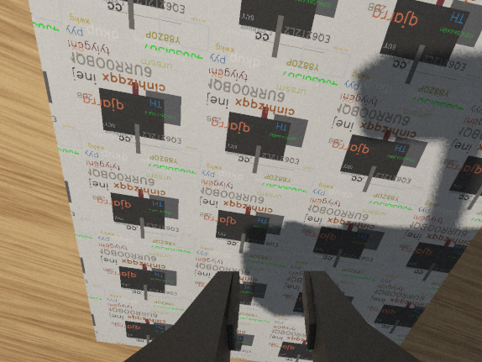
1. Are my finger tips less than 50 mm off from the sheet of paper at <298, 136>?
Nope
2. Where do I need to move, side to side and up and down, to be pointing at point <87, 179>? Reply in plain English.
For a straight-on approach to point <87, 179>, shift the end effector 89 mm left and 7 mm up.
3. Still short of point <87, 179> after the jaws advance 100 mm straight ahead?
Nope
